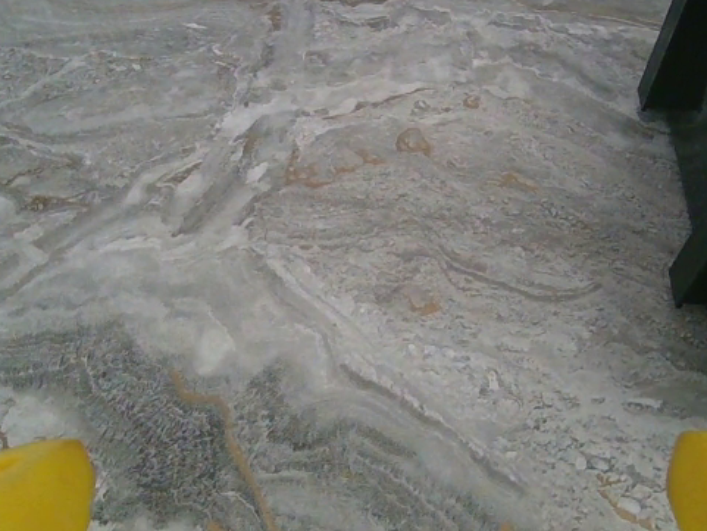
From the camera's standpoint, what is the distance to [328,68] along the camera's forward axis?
0.840 feet

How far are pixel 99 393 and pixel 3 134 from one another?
0.14 m

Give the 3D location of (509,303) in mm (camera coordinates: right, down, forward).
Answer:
(48, 12, 178)

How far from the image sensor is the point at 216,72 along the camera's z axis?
261mm

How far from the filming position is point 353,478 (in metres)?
0.15

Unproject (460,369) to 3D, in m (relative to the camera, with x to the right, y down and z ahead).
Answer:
(0.031, 0.030, 0.166)

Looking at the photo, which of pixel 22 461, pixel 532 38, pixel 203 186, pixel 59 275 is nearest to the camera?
pixel 22 461

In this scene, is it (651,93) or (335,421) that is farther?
(651,93)

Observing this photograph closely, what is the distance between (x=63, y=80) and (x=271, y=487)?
215mm

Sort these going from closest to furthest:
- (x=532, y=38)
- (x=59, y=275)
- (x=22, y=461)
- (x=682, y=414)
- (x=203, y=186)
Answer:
(x=22, y=461)
(x=682, y=414)
(x=59, y=275)
(x=203, y=186)
(x=532, y=38)

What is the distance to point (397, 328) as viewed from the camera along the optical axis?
176 millimetres

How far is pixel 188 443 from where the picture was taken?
0.16 meters

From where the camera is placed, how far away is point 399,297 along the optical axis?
0.18 m

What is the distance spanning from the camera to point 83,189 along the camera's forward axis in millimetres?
222

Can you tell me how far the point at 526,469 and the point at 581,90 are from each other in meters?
0.16

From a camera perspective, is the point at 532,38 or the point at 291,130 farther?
the point at 532,38

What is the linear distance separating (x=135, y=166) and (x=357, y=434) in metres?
0.14

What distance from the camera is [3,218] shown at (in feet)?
0.71

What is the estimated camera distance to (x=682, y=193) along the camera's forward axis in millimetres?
199

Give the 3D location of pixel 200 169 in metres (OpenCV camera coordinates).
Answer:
(-0.059, -0.037, 0.223)

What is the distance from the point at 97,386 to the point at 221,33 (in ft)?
0.60

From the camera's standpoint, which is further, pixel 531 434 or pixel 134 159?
pixel 134 159

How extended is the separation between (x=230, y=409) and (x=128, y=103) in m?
0.15
